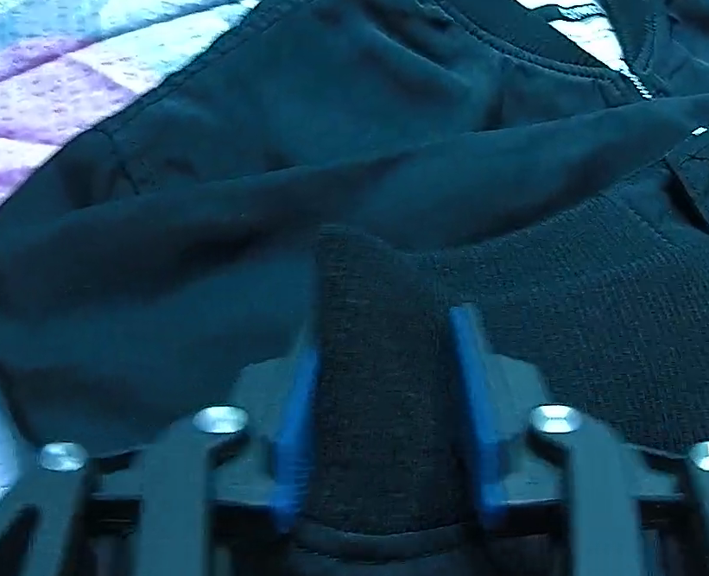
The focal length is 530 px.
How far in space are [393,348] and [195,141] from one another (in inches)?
3.49

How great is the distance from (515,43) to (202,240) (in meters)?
0.139

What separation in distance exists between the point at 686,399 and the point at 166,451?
0.388ft

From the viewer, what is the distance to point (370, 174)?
0.156 metres

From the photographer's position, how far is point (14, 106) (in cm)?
16.5

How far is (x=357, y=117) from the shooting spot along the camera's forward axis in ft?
0.543

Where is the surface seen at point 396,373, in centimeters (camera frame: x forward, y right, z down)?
(11.9, 0.9, 1.9)

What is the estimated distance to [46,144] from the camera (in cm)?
16.2

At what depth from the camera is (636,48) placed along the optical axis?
20.2 cm

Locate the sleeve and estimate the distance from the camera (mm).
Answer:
(185, 217), 140 mm

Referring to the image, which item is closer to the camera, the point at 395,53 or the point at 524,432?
the point at 524,432

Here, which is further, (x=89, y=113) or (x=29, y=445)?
(x=89, y=113)

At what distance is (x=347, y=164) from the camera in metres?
0.156

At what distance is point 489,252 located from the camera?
0.141 meters

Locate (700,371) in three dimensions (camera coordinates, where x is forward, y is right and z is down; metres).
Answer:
(0.117, 0.089, 0.026)

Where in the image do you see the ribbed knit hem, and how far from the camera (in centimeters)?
(651, 269), 13.2 centimeters

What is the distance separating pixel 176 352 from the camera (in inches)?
5.08

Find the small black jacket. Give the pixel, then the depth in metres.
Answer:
[392, 148], 0.162 metres

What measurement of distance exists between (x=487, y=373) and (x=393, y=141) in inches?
3.78

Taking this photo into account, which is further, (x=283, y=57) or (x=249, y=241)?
(x=283, y=57)
